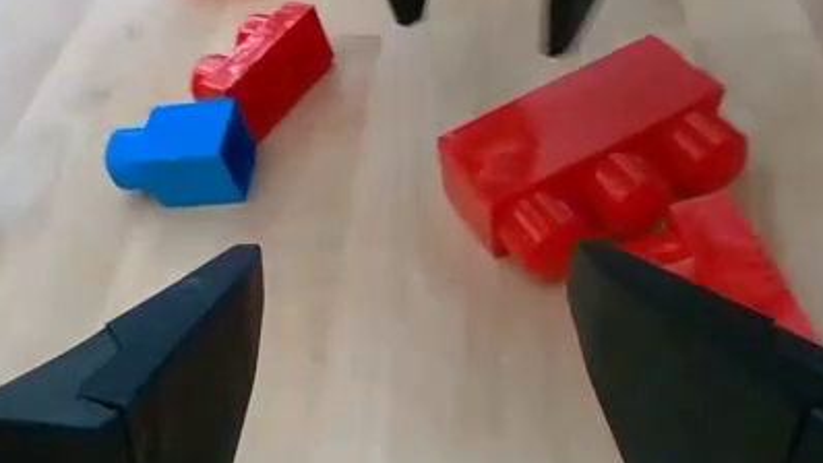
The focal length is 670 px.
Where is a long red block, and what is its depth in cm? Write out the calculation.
Location: (569, 168)
Edge pixels: (468, 223), (722, 96)
Size in the image = sqrt((722 - 468)**2 + (223 - 96)**2) = 284 px
Real size ~ 9.9 cm
Depth = focal length * real size / size in the image = 670 * 9.9 / 284 = 23.4 cm
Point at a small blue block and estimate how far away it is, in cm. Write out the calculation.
Location: (185, 160)
Edge pixels: (105, 159), (254, 149)
Size in the image = sqrt((254 - 105)**2 + (159 - 149)**2) = 149 px
Real size ~ 6.2 cm
Depth = focal length * real size / size in the image = 670 * 6.2 / 149 = 27.9 cm
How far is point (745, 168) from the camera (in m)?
0.244
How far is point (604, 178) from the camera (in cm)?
22.0
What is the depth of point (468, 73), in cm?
30.8
